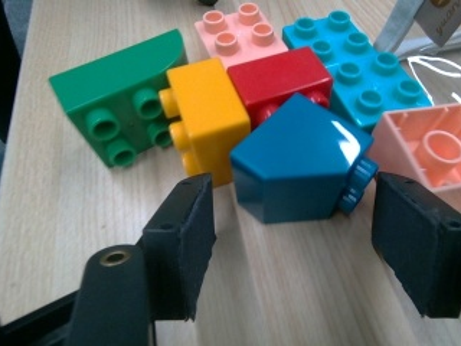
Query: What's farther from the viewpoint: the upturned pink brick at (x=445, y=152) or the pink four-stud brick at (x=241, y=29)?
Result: The pink four-stud brick
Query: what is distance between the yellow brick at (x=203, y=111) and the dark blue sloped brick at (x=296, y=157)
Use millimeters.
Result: 32mm
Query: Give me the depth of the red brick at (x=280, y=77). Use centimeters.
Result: 10.4cm
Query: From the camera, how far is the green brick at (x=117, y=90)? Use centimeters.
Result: 10.2cm
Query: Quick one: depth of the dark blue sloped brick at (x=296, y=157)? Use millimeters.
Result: 87mm
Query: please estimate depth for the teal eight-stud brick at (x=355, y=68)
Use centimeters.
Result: 11.9cm
